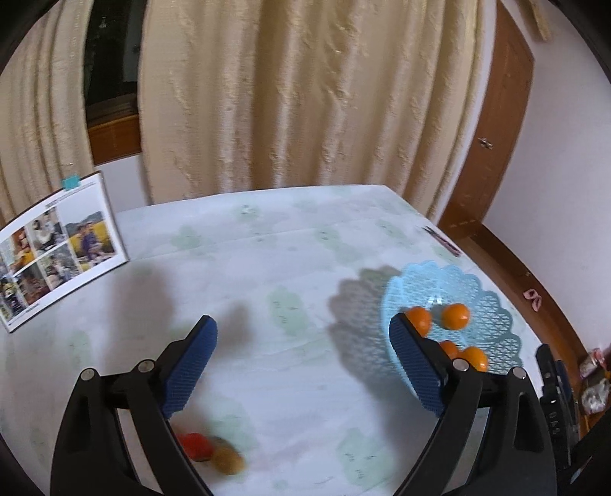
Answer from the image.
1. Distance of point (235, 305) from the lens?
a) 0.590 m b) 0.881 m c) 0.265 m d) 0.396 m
c
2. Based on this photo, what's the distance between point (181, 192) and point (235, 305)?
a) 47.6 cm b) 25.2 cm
a
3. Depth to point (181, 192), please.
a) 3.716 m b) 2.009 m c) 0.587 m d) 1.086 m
c
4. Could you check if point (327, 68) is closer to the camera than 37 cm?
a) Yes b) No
b
